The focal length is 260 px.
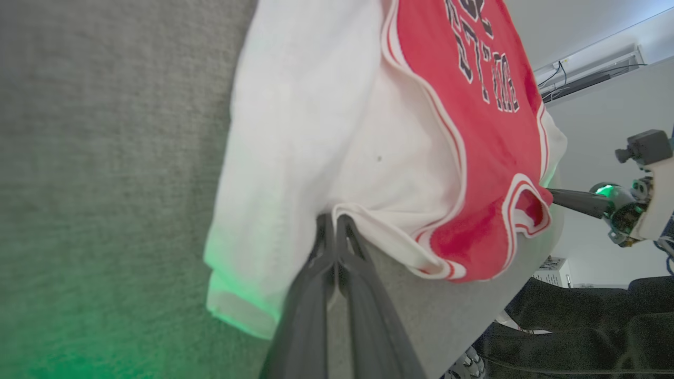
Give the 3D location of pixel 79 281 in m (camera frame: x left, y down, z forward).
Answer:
(0.065, 0.026, 0.063)

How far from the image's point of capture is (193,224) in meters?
0.08

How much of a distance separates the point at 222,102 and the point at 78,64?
0.04 metres

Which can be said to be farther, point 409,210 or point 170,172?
point 409,210

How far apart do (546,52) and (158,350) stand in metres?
1.26

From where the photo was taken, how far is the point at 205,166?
0.08 m

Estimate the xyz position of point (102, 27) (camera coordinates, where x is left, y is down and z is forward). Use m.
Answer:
(0.067, -0.044, 0.071)

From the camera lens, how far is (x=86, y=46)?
68 mm

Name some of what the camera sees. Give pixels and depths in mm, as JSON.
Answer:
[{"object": "grey cloth", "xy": [106, 158], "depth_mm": 68}]

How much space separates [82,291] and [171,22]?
8.2 cm

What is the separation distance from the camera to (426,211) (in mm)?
137

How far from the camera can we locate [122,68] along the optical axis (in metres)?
0.07

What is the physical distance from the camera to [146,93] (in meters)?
0.07

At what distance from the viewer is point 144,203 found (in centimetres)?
7.3

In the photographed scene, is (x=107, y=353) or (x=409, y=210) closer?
(x=107, y=353)

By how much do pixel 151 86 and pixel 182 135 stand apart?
0.02 meters

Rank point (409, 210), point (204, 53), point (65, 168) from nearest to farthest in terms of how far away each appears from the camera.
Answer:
point (65, 168), point (204, 53), point (409, 210)

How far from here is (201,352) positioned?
7.9 centimetres
